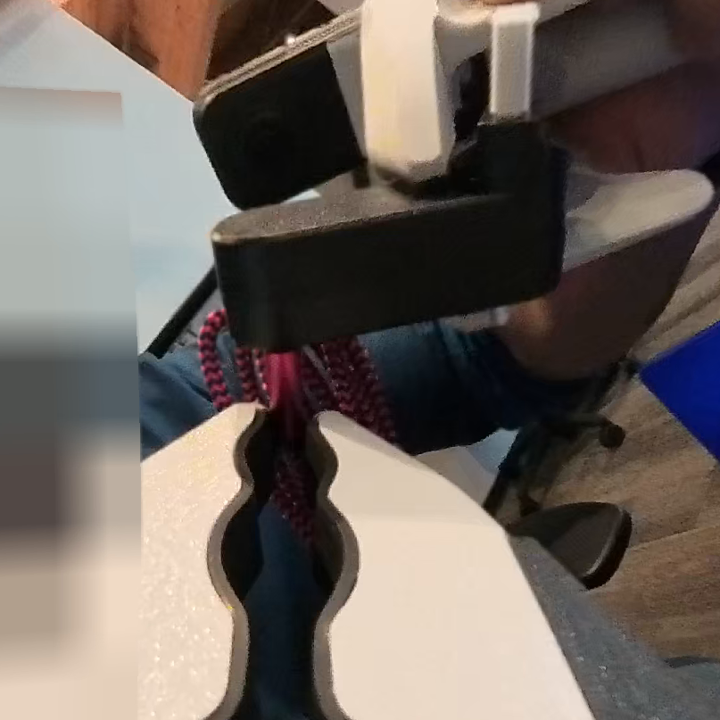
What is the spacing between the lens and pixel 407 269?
0.125 metres

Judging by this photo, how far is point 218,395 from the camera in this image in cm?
15.1

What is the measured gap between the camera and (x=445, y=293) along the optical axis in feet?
0.424

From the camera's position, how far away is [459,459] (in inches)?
118.69

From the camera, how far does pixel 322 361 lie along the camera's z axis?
5.29 inches

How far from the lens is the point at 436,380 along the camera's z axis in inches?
18.10

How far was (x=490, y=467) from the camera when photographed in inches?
122.09
